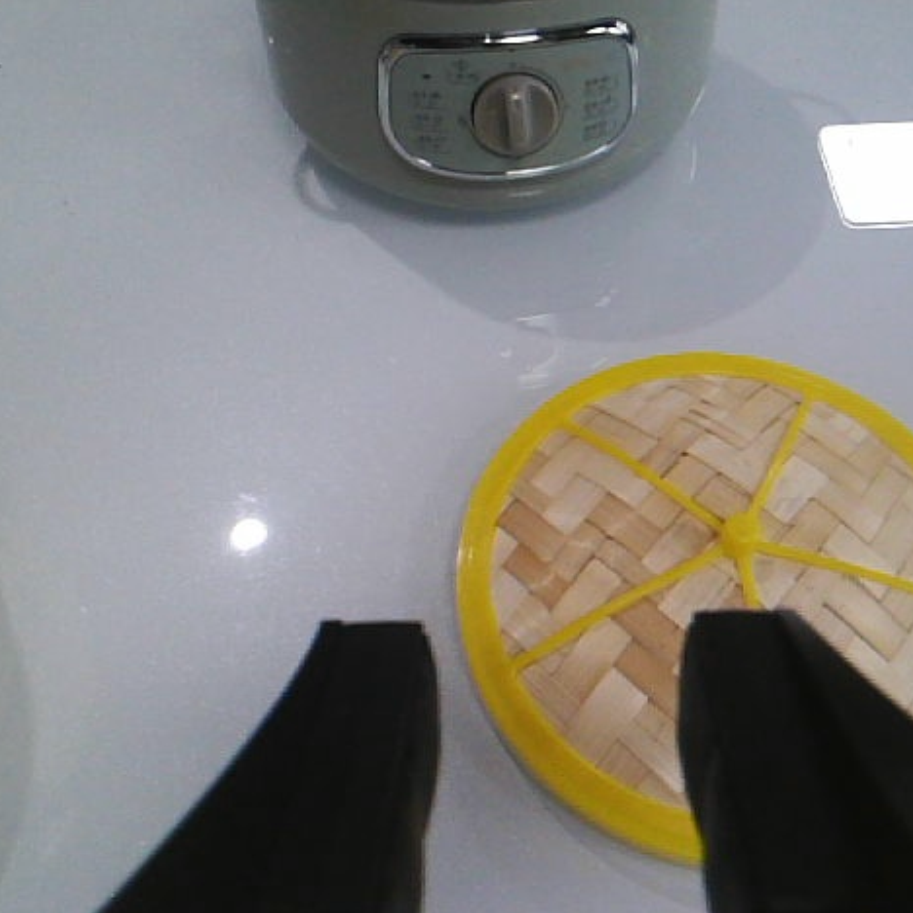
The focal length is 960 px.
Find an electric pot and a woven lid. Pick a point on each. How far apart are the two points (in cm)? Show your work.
Electric pot: at (494, 96), depth ≈ 43.5 cm
Woven lid: at (685, 486), depth ≈ 39.1 cm
Gap across the image ≈ 19.1 cm
Depth gap = 43.5 - 39.1 = 4.4 cm
Total distance = √(gap across the image² + depth gap²) = √(19.1² + 4.4²) = 19.6 cm
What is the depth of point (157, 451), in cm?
44.3
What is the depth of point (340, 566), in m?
0.411
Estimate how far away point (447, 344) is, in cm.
48.0
